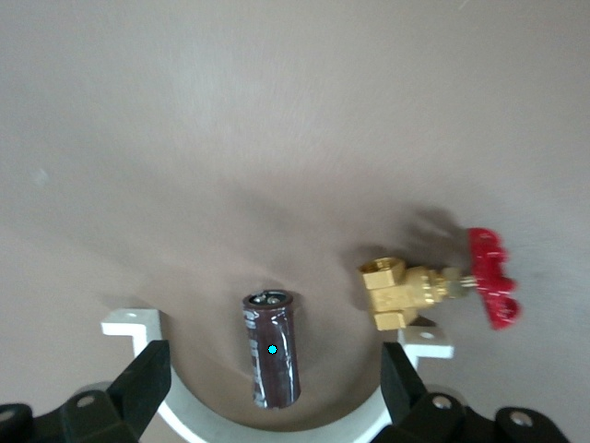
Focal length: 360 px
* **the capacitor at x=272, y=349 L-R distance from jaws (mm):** 4 to the left
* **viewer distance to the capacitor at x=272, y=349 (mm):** 194
